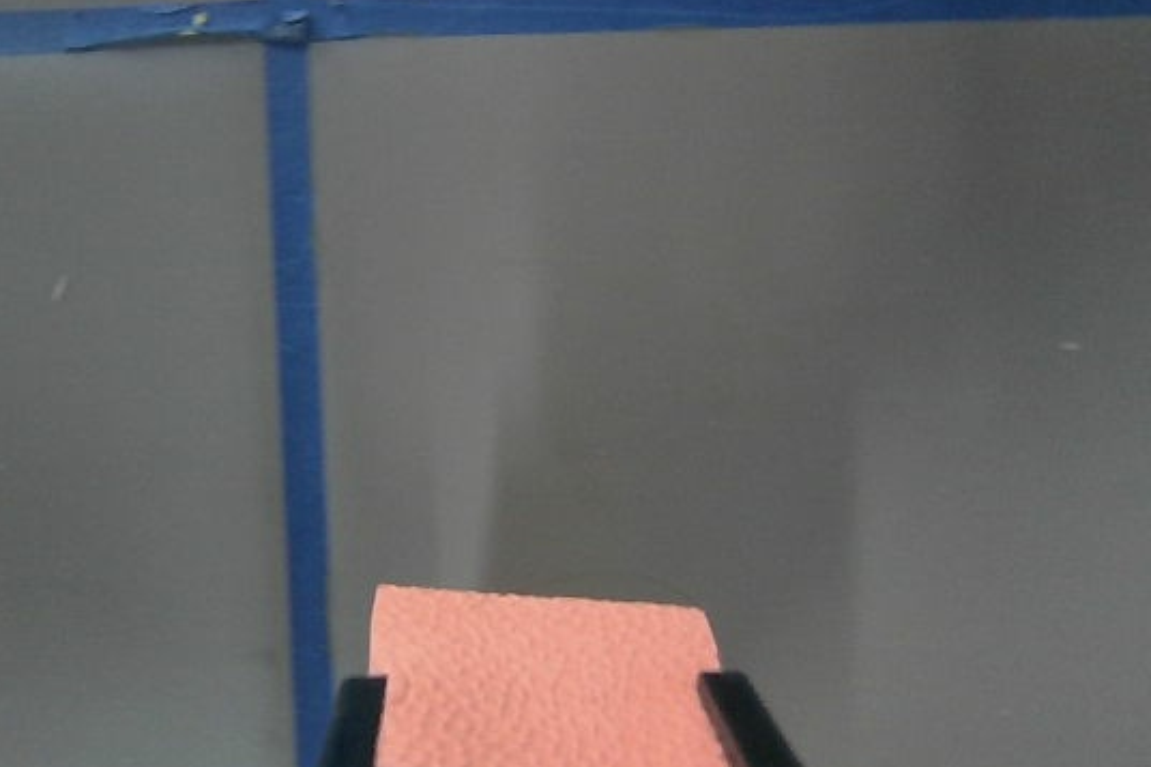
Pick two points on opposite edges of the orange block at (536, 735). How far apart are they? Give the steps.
Real span: about 4.7 cm
Endpoints: (381, 735), (714, 735)
Apparent span = 714 - 381 = 333 px
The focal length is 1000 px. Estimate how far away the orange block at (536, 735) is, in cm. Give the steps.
Distance = focal length * real span / apparent span = 1000 * 4.7 / 333 = 14.1 cm
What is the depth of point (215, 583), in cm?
23.7
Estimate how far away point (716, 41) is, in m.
0.225
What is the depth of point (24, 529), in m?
0.237
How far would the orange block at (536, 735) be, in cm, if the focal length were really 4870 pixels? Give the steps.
Distance = focal length * real span / apparent span = 4870 * 4.7 / 333 = 68.7 cm
